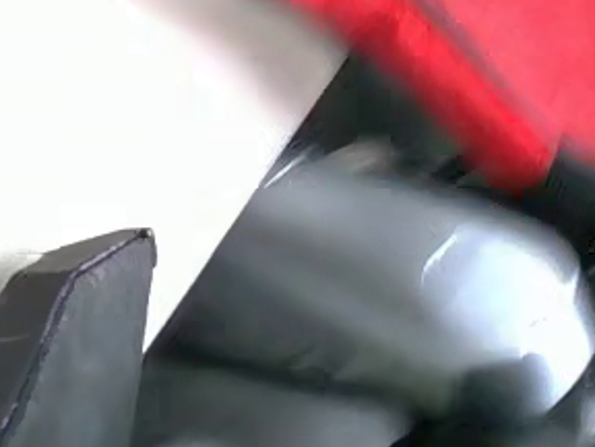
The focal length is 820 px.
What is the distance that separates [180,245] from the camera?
0.401ft

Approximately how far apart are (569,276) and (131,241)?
0.36 meters

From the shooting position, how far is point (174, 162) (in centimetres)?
12.3

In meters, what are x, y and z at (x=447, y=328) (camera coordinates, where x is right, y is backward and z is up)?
(0.075, -0.406, -0.052)

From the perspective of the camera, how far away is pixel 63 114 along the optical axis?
0.371 ft

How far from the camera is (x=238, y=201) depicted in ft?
0.42

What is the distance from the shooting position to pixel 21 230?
10.8 cm

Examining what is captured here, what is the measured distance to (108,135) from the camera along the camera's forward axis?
4.62 inches

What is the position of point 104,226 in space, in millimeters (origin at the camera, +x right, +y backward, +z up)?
(-27, -115, 0)

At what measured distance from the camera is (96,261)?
8.5 cm

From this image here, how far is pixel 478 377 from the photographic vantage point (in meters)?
0.40

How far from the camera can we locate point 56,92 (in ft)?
0.37

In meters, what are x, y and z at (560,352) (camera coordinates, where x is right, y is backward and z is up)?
(0.128, -0.395, -0.063)

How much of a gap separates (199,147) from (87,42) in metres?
0.02
